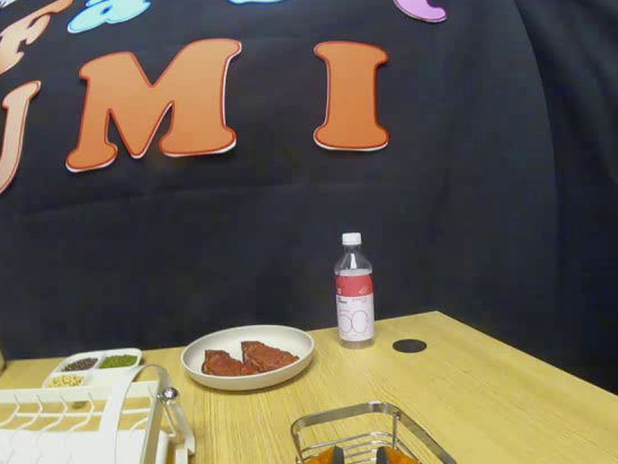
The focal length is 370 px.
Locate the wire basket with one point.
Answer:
[414, 431]

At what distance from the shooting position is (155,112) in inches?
25.57

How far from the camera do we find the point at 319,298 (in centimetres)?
69.8

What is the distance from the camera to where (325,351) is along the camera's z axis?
21.11 inches

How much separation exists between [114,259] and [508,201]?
82.0 cm

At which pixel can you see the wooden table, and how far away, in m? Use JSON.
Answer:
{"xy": [584, 444], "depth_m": 0.201}

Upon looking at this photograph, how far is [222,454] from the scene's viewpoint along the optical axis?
0.887 feet

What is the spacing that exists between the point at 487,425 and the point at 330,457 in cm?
25.2

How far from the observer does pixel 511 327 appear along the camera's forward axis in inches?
28.79

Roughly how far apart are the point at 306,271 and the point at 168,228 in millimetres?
277

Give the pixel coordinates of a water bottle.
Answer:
[355, 290]

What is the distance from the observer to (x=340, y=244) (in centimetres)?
70.5

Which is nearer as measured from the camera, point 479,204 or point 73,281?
point 73,281

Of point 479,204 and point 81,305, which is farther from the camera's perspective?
point 479,204

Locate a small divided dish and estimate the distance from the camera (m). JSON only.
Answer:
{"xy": [94, 366], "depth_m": 0.467}

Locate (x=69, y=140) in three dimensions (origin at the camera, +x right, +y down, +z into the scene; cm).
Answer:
(-49.2, -24.1, 62.1)

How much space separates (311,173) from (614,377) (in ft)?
2.77

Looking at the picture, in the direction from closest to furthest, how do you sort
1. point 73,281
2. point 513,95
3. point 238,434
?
point 238,434 < point 73,281 < point 513,95

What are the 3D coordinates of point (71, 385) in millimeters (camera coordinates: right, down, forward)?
(-344, 218, 397)

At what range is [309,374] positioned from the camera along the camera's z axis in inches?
17.75

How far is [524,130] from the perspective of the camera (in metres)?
0.73
